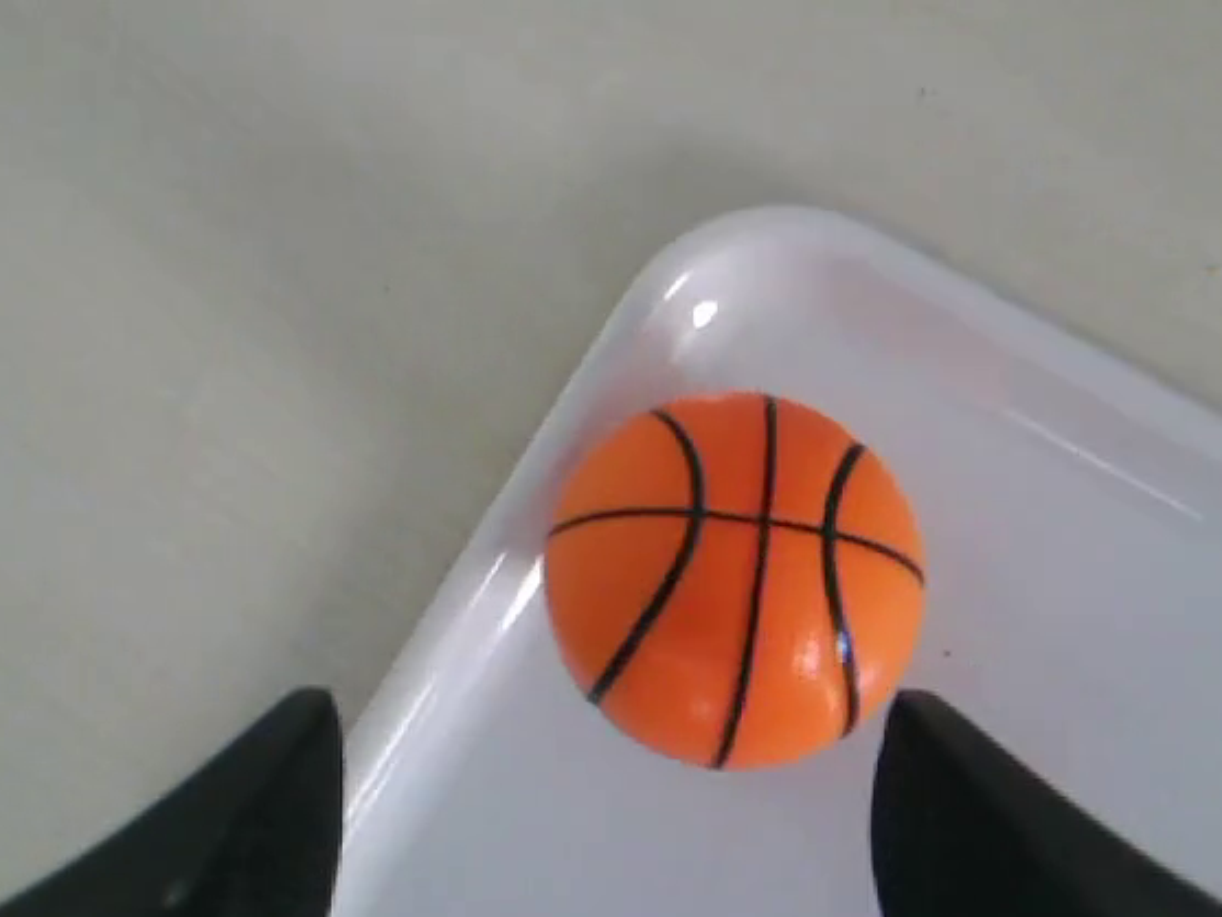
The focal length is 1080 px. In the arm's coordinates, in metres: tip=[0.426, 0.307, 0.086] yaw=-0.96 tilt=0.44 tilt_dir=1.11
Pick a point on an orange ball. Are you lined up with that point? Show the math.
Orange ball: pixel (733, 575)
Spot straight below the gripper: (659, 718)
Error right in the image ≈ 0.010 m
Error up in the image ≈ 0.020 m
Image right, in the arm's axes = (cos(yaw), sin(yaw)) = (cos(-0.96), sin(-0.96)) = (0.574, -0.819)
Image up, in the arm's axes = (-sin(yaw), cos(yaw)) = (0.819, 0.574)
Move = error right × image right + error up × image up = 0.010 × (0.574, -0.819) + 0.020 × (0.819, 0.574) = (0.022, 0.003) m
Goal = tip + move = (0.426, 0.307) + (0.022, 0.003) = (0.448, 0.310) m
Distance to move = √(0.022² + 0.003²) = 0.022 m
Lined up (within 0.02 m)? 0.022 ≥ 0.02, so no
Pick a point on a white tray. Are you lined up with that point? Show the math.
White tray: pixel (1106, 727)
Spot straight below the gripper: (659, 718)
Error right in the image ≈ 0.069 m
Error up in the image ≈ -0.007 m
Image right, in the arm's axes = (cos(yaw), sin(yaw)) = (cos(-0.96), sin(-0.96)) = (0.574, -0.819)
Image up, in the arm's axes = (-sin(yaw), cos(yaw)) = (0.819, 0.574)
Move = error right × image right + error up × image up = 0.069 × (0.574, -0.819) + (-0.007) × (0.819, 0.574) = (0.034, -0.061) m
Goal = tip + move = (0.426, 0.307) + (0.034, -0.061) = (0.460, 0.246) m
Distance to move = √(0.034² + (-0.061)²) = 0.070 m
Lined up (within 0.02 m)? 0.070 ≥ 0.02, so no
